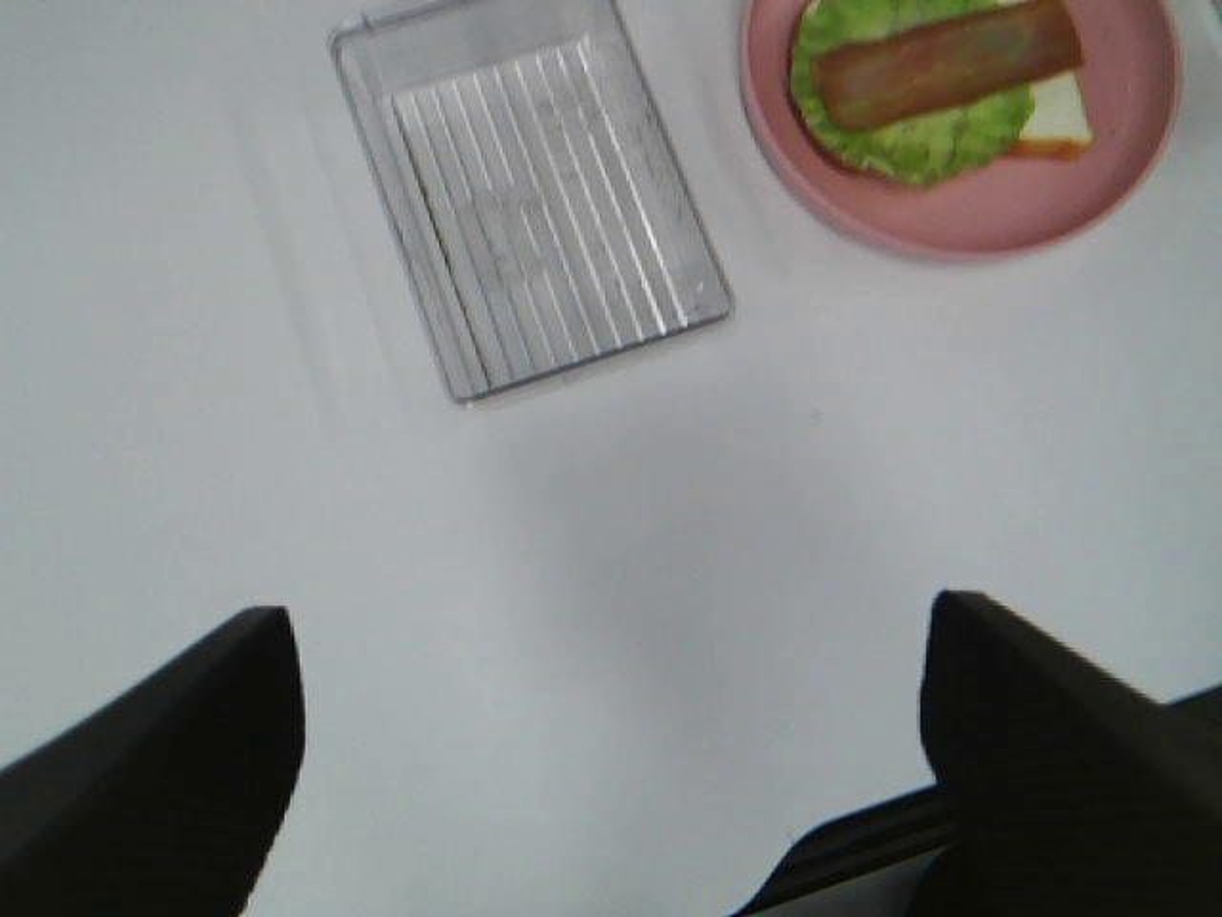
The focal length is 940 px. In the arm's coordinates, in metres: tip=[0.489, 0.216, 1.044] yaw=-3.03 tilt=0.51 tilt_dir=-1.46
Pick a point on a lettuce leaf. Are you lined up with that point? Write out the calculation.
Lettuce leaf: at (930, 148)
Spot straight below the gripper: (589, 587)
Gap right in the picture ≈ 0.157 m
Gap up in the picture ≈ 0.208 m
Picture right, in the arm's axes = (cos(yaw), sin(yaw)) = (cos(-3.03), sin(-3.03)) = (-0.994, -0.111)
Picture up, in the arm's axes = (-sin(yaw), cos(yaw)) = (0.111, -0.994)
Move = gap right × picture right + gap up × picture up = 0.157 × (-0.994, -0.111) + 0.208 × (0.111, -0.994) = (-0.133, -0.224) m
Goal = tip + move = (0.489, 0.216) + (-0.133, -0.224) = (0.356, -0.008) m
Distance to move = √((-0.133)² + (-0.224)²) = 0.261 m
Lined up (within 0.02 m)? 0.261 ≥ 0.02, so no
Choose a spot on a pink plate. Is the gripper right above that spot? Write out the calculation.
Pink plate: at (1016, 205)
Spot straight below the gripper: (589, 587)
Gap right in the picture ≈ 0.205 m
Gap up in the picture ≈ 0.188 m
Picture right, in the arm's axes = (cos(yaw), sin(yaw)) = (cos(-3.03), sin(-3.03)) = (-0.994, -0.111)
Picture up, in the arm's axes = (-sin(yaw), cos(yaw)) = (0.111, -0.994)
Move = gap right × picture right + gap up × picture up = 0.205 × (-0.994, -0.111) + 0.188 × (0.111, -0.994) = (-0.183, -0.210) m
Goal = tip + move = (0.489, 0.216) + (-0.183, -0.210) = (0.306, 0.006) m
Distance to move = √((-0.183)² + (-0.210)²) = 0.279 m
Lined up (within 0.02 m)? 0.279 ≥ 0.02, so no
